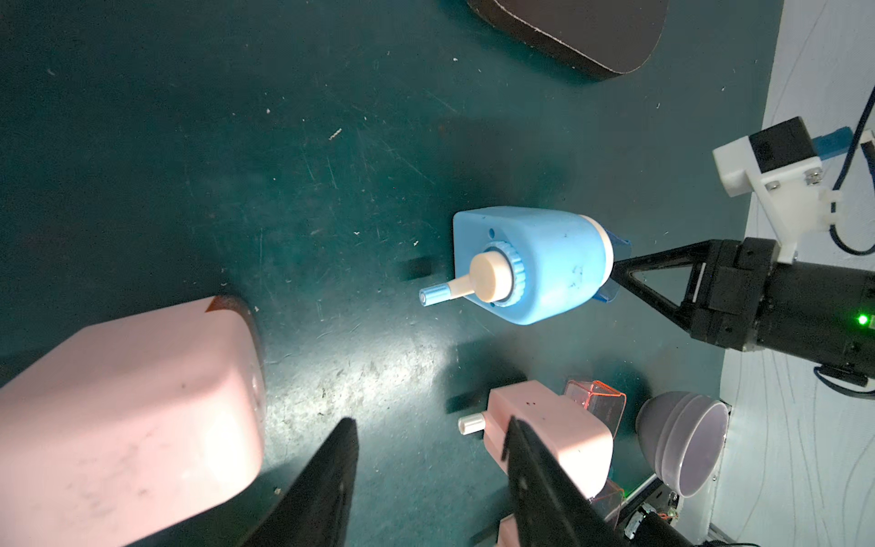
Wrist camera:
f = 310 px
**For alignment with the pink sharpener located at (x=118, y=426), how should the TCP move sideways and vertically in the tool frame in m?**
left 0.091 metres and up 0.010 metres

